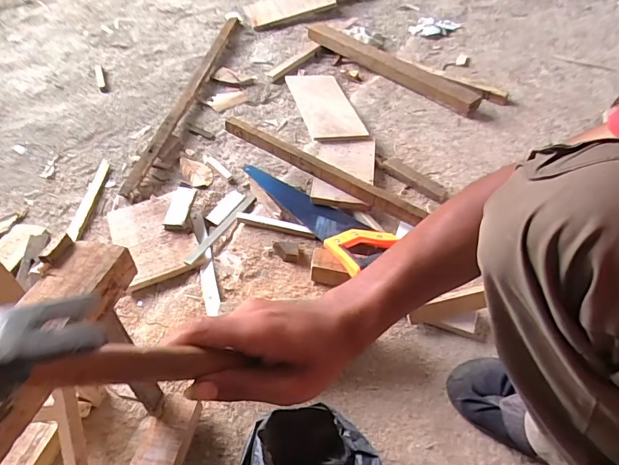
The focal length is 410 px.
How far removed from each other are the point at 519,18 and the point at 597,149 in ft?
4.735

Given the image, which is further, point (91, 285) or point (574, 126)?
point (574, 126)

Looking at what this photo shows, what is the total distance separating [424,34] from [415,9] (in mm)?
226

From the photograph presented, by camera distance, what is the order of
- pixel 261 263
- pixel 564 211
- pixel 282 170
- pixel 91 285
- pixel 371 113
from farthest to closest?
pixel 371 113, pixel 282 170, pixel 261 263, pixel 91 285, pixel 564 211

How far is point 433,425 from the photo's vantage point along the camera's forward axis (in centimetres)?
55.5

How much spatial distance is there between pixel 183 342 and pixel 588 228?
0.784 feet

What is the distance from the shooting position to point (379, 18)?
140.0 centimetres

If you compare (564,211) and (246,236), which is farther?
(246,236)

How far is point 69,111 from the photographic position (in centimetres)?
107.6

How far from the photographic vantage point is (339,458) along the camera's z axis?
19.23 inches

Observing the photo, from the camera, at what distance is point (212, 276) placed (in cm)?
70.1

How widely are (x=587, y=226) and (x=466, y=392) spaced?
40.9 centimetres

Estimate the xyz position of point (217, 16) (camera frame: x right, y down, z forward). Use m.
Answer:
(-0.319, -0.750, 1.408)

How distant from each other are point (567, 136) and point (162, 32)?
126.2 centimetres

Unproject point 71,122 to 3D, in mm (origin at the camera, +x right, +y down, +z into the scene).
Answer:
(-613, -283, 1043)

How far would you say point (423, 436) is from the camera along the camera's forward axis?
545 millimetres

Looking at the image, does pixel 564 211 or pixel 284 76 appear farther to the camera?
pixel 284 76

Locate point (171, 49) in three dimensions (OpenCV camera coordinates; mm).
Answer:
(-441, -586, 1296)

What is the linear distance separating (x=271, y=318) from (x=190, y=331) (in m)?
0.052

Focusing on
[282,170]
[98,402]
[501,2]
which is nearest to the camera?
[98,402]

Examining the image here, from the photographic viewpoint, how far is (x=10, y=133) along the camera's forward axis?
100.3 centimetres

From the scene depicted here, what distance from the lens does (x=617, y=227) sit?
8.36 inches

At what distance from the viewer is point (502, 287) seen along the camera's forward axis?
28.5cm
